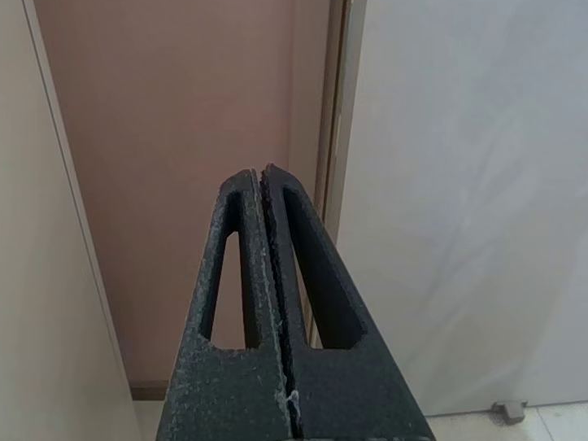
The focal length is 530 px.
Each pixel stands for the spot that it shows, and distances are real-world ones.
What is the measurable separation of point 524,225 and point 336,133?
10.28 inches

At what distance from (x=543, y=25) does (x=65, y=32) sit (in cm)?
46.6

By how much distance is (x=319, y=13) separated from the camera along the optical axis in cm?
53.6

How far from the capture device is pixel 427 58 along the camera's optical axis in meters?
0.515

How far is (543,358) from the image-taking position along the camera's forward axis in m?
0.842

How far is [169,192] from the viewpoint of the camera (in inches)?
26.07

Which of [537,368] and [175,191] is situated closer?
[175,191]

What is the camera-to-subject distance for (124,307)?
782 mm

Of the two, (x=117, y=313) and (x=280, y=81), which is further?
(x=117, y=313)

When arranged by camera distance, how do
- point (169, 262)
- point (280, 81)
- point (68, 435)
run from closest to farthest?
point (68, 435)
point (280, 81)
point (169, 262)

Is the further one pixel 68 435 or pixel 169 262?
pixel 169 262

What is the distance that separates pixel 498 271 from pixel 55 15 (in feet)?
1.965

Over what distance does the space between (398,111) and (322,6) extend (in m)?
0.128

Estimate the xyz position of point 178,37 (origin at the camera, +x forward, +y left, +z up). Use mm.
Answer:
(548, 123, 195)

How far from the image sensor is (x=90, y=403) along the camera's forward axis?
21.94 inches

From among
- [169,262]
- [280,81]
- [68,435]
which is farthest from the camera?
[169,262]

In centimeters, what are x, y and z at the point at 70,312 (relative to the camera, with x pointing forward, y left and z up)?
(50.7, 22.4, -9.3)

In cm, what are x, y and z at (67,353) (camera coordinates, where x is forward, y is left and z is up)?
(48.8, 21.9, -12.9)

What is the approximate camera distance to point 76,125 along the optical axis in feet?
1.969

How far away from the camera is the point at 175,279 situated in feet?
2.458

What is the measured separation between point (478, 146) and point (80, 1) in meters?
0.439

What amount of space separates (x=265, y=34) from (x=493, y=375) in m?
0.615

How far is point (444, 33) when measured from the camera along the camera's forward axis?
19.80 inches
